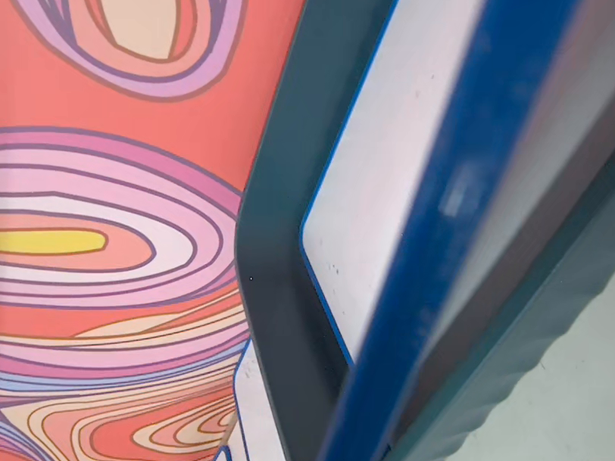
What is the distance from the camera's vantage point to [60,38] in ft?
1.080

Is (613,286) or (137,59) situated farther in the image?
(137,59)

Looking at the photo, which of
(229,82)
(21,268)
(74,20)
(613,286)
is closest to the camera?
(613,286)

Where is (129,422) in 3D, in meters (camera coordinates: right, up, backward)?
(-0.218, -0.218, -0.614)

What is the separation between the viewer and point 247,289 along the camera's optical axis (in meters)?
0.411

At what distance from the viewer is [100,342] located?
51.3 cm

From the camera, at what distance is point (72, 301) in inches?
18.53

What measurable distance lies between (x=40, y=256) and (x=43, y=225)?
0.032 metres

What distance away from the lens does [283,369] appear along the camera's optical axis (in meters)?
0.364

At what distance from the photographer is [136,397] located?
0.586 meters

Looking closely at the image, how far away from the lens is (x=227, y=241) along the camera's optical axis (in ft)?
1.560

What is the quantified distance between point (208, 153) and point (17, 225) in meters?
0.163

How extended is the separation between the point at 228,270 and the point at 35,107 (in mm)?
217

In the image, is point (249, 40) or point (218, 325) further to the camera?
point (218, 325)

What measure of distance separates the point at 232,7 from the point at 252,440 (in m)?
0.407

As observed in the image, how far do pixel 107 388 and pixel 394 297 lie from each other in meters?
0.569

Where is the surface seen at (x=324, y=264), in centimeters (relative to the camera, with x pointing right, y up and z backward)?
(1.2, -2.5, -40.4)

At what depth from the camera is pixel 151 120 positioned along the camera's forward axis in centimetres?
38.1

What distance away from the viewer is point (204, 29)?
35.1 cm

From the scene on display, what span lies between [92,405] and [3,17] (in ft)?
1.337

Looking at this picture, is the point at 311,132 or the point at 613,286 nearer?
the point at 613,286

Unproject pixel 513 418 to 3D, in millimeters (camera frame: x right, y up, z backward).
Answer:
(104, -89, -260)

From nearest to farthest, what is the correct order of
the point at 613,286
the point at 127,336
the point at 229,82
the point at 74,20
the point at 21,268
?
the point at 613,286
the point at 74,20
the point at 229,82
the point at 21,268
the point at 127,336
